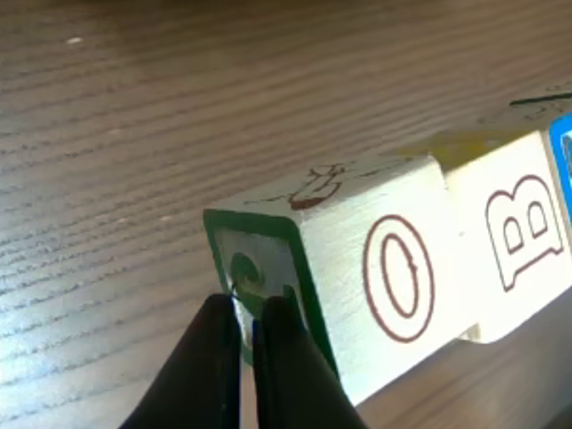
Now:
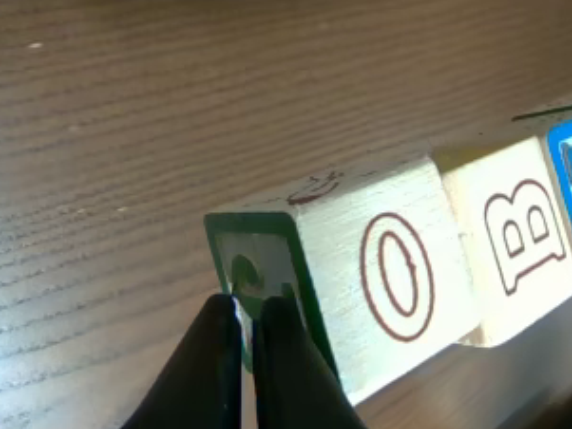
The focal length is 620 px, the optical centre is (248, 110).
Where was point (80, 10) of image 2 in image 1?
[123, 1]
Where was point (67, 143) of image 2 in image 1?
[107, 147]
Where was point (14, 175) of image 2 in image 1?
[50, 183]
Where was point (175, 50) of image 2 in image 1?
[224, 44]
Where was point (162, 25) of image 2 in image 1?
[211, 17]
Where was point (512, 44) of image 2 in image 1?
out of view
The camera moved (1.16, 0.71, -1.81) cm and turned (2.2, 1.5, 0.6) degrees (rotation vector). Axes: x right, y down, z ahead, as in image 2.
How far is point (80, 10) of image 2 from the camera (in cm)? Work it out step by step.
Same point in image 1: (123, 1)
Lens distortion: small
Without the rotation = (123, 1) rotated by (-2.2, -1.5, -0.6) degrees = (106, 26)
Shift in x = 106 - 80 = 26 px
Pixels from centre = 106 - 248 = -142 px
Depth = (focal length × move right - pixels from centre × move ahead) / shift = (620 × 1.16 - (-142) × (-1.81)) / 26 = (719.2 - 257.02) / 26 = 462.18 / 26 = 17.8 cm
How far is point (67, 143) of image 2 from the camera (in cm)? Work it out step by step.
Same point in image 1: (107, 147)
Lens distortion: small
Without the rotation = (107, 147) rotated by (-2.2, -1.5, -0.6) degrees = (90, 173)
Shift in y = 173 - 143 = 30 px
Pixels from centre = 173 - 110 = 63 px
Depth = (focal length × move down - pixels from centre × move ahead) / shift = (620 × 0.71 - 63 × (-1.81)) / 30 = (440.2 - (-114.03)) / 30 = 554.23 / 30 = 18.5 cm
